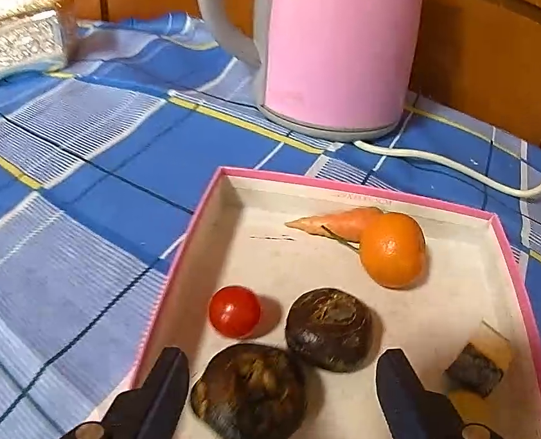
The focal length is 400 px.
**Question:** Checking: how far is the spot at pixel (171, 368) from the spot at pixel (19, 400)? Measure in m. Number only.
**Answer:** 0.12

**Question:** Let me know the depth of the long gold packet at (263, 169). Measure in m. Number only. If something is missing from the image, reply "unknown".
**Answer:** unknown

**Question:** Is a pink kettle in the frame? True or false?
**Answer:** True

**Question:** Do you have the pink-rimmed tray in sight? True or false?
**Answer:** True

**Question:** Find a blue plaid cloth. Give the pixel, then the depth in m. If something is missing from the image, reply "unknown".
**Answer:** (40, 214), 0.25 m

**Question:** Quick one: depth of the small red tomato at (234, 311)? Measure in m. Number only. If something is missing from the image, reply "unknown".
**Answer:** 0.18

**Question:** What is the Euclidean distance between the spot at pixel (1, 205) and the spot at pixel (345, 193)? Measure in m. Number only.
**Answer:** 0.26

